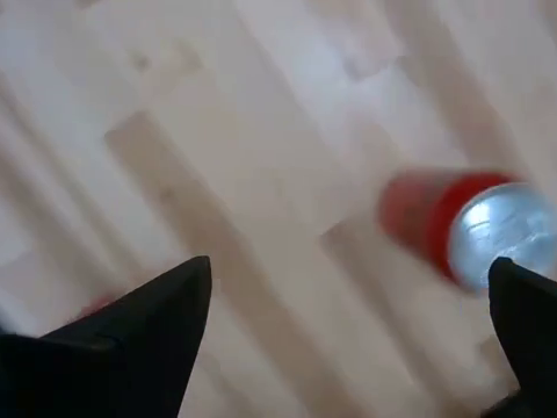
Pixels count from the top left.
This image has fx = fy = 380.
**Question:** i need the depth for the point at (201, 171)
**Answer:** 28 cm.

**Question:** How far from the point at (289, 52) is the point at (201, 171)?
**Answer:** 11 cm.

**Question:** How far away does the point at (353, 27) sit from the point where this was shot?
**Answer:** 27 cm.

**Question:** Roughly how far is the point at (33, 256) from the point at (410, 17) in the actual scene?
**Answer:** 33 cm.

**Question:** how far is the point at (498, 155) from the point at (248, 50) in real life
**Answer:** 20 cm.

